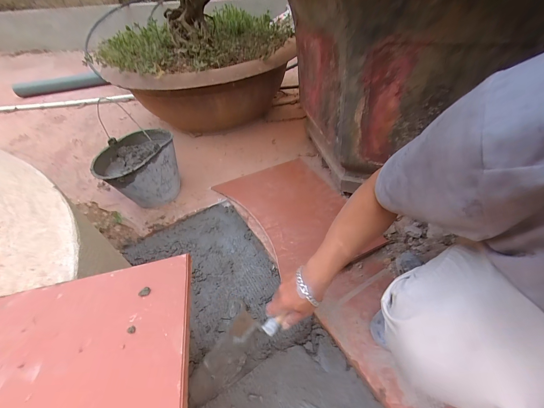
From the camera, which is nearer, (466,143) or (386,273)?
(466,143)

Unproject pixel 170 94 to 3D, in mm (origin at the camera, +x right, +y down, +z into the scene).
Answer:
(-406, -438, 957)

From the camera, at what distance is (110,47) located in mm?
1078

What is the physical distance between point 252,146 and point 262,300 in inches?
28.24

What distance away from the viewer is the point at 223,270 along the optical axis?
0.69 meters

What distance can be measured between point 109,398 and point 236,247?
0.54 m

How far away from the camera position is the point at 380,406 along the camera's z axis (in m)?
0.46

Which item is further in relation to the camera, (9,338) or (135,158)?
(135,158)

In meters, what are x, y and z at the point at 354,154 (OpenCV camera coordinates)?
(0.243, -0.145, 0.703)

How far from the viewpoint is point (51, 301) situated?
274 millimetres

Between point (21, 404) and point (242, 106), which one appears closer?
point (21, 404)

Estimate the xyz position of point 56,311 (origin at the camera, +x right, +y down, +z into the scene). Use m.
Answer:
(-0.236, 0.117, 0.262)

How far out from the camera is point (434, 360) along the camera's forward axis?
20.1 centimetres

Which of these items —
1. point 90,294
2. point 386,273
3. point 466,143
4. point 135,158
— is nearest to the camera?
point 466,143

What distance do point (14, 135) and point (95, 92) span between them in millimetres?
620

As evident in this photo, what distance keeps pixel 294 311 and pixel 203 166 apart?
796 millimetres

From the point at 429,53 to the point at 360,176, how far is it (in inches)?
13.69

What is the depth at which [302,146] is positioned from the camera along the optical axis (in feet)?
3.67

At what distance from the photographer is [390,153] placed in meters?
0.65

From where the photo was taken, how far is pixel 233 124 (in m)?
1.25

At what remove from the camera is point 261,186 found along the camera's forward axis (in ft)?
2.82

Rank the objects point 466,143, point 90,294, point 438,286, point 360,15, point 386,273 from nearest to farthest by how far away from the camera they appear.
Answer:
point 466,143 → point 438,286 → point 90,294 → point 360,15 → point 386,273

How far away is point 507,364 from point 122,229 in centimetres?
95.3
